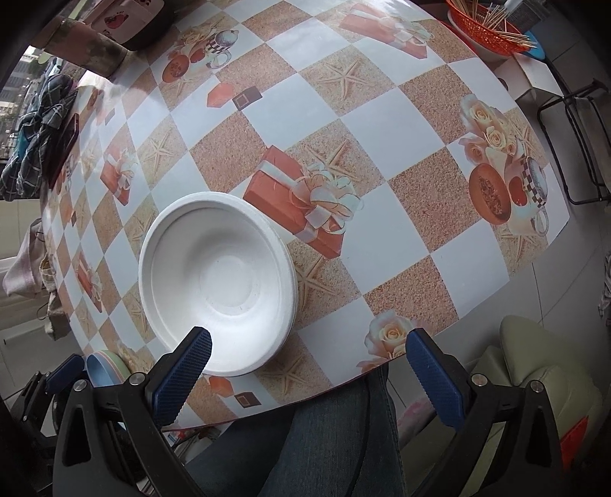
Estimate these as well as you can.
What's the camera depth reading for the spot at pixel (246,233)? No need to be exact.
0.18 m
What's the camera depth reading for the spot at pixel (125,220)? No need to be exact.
0.22 m
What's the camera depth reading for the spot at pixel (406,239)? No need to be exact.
0.17 m
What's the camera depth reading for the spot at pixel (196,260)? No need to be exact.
0.20 m
